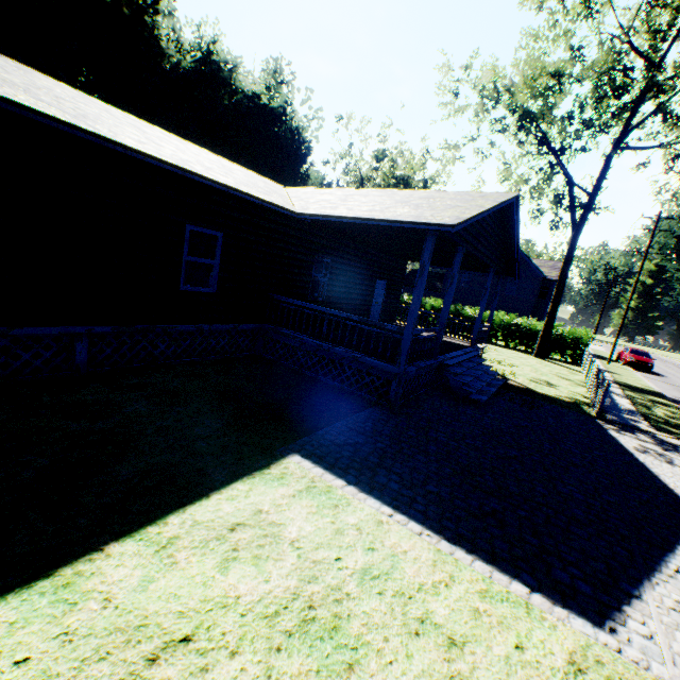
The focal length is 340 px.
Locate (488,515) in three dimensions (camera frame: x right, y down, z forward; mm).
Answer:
(2193, 2602, 5031)

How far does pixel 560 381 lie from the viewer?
16.6 m

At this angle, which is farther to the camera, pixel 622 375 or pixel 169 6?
pixel 169 6

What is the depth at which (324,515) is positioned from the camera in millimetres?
4395

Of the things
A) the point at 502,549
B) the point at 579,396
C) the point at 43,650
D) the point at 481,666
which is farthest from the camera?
the point at 579,396

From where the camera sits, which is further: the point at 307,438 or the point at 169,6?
the point at 169,6

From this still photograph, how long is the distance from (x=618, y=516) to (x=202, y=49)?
148 ft

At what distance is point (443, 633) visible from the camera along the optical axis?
3.16m

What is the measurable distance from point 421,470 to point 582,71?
2209cm

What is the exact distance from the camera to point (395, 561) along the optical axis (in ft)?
12.7

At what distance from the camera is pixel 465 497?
538 centimetres

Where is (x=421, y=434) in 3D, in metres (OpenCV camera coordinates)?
(1.78, 2.06, 7.46)

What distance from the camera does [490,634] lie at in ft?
10.6

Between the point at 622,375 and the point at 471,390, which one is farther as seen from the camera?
the point at 622,375

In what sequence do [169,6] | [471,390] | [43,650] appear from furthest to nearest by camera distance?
[169,6]
[471,390]
[43,650]

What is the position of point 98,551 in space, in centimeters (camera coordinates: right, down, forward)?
(-235, 207, 331)

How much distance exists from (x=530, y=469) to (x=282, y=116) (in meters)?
44.2

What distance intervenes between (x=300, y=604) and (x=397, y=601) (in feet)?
3.22

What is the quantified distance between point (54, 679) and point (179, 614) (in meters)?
0.81

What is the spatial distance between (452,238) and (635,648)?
7.89 metres

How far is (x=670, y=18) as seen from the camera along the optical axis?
51.7ft

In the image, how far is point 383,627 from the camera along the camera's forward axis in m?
3.11

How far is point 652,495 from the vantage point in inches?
260
